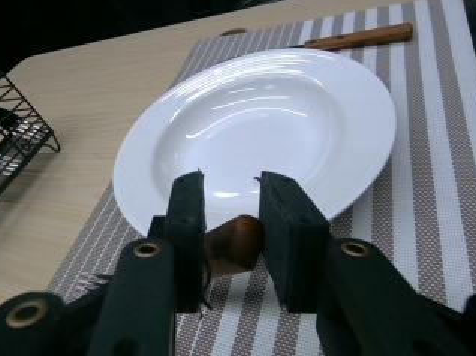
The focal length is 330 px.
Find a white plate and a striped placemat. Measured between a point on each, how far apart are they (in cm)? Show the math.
White plate: pixel (286, 112), depth ≈ 28.5 cm
Striped placemat: pixel (436, 211), depth ≈ 19.2 cm
Gap across the image ≈ 10.1 cm
Depth gap = 28.5 - 19.2 = 9.3 cm
Total distance = √(gap across the image² + depth gap²) = √(10.1² + 9.3²) = 13.7 cm
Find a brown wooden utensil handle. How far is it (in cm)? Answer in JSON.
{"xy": [394, 33], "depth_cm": 30.2}
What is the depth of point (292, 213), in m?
0.078
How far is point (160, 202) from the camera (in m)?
0.238
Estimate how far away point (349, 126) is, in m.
0.221
